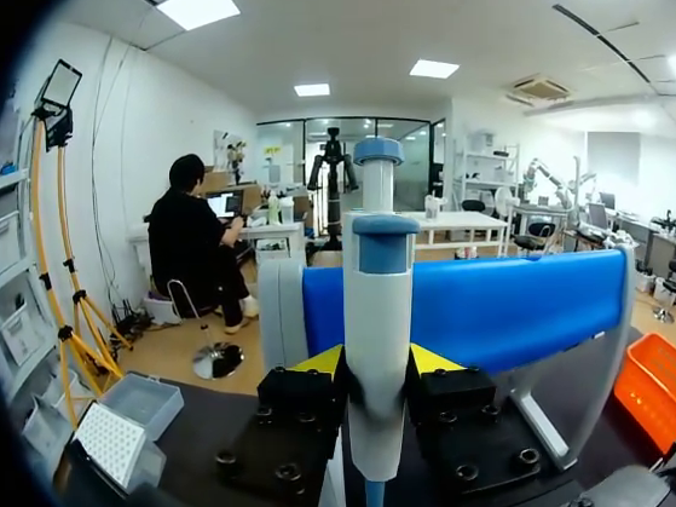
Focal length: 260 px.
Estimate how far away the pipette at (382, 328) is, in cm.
9.1
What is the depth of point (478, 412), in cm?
6.4
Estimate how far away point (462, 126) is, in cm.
416.0
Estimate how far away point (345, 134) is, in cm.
529.4
